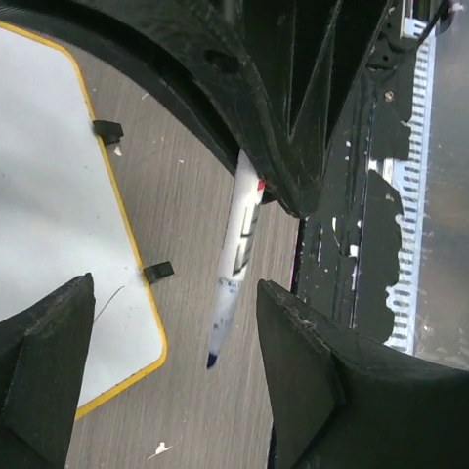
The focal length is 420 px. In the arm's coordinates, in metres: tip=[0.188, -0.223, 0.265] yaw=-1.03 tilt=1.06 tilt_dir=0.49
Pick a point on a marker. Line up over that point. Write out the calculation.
Marker: at (248, 188)
Going straight down, the gripper lands at: (152, 305)
Offset right in the image ≈ 0.024 m
Offset up in the image ≈ 0.031 m
Image right, in the arm's axes = (cos(yaw), sin(yaw)) = (cos(-1.03), sin(-1.03)) = (0.515, -0.857)
Image up, in the arm's axes = (-sin(yaw), cos(yaw)) = (0.857, 0.515)
Move = offset right * image right + offset up * image up = 0.024 * (0.515, -0.857) + 0.031 * (0.857, 0.515) = (0.039, -0.005) m
New position = tip + move = (0.188, -0.223) + (0.039, -0.005) = (0.227, -0.228) m
Length of the move = sqrt(0.039^2 + (-0.005)^2) = 0.039 m
Lined up before moving (within 0.02 m)? 0.039 >= 0.02, so no
